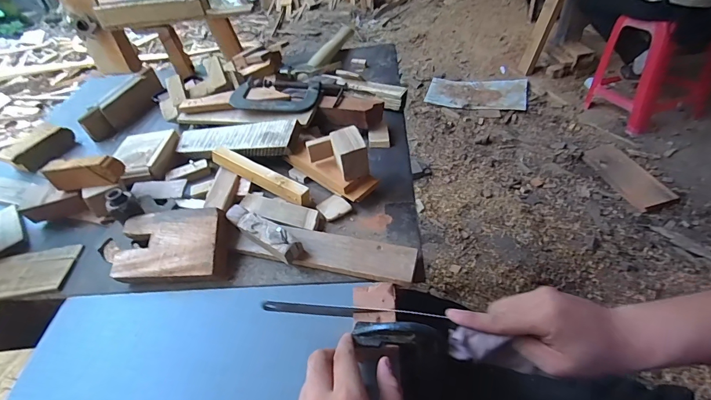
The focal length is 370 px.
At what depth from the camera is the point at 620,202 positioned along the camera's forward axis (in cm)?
138.2

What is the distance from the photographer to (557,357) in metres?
0.337

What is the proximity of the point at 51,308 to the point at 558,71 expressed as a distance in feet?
7.514

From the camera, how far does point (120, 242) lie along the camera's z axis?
50.6cm

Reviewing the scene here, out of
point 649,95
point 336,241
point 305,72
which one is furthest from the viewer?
point 649,95

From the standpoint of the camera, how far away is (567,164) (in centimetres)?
156.9

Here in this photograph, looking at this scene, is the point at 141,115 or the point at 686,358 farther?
the point at 141,115

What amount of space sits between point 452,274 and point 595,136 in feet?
3.325

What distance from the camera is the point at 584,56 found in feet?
6.504

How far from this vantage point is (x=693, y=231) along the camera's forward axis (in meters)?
1.247

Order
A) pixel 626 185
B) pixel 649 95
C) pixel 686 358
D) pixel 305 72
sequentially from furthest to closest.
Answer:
pixel 649 95, pixel 626 185, pixel 305 72, pixel 686 358

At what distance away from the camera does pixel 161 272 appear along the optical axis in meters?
0.448

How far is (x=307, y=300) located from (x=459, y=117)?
174.0 cm

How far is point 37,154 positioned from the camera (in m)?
0.688

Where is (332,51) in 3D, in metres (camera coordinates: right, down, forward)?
(-0.055, -0.346, 0.876)

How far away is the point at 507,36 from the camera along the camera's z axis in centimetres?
243.1

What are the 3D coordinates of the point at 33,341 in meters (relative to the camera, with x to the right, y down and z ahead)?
(-0.372, 0.163, 0.433)

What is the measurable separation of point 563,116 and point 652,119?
34.6 centimetres

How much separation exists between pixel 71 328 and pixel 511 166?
1591mm

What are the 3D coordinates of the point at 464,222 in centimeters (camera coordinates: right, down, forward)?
(41.3, 8.4, 141.6)

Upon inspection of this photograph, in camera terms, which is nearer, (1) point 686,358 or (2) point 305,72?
(1) point 686,358

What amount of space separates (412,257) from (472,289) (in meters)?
0.853

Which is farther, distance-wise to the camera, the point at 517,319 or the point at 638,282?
the point at 638,282
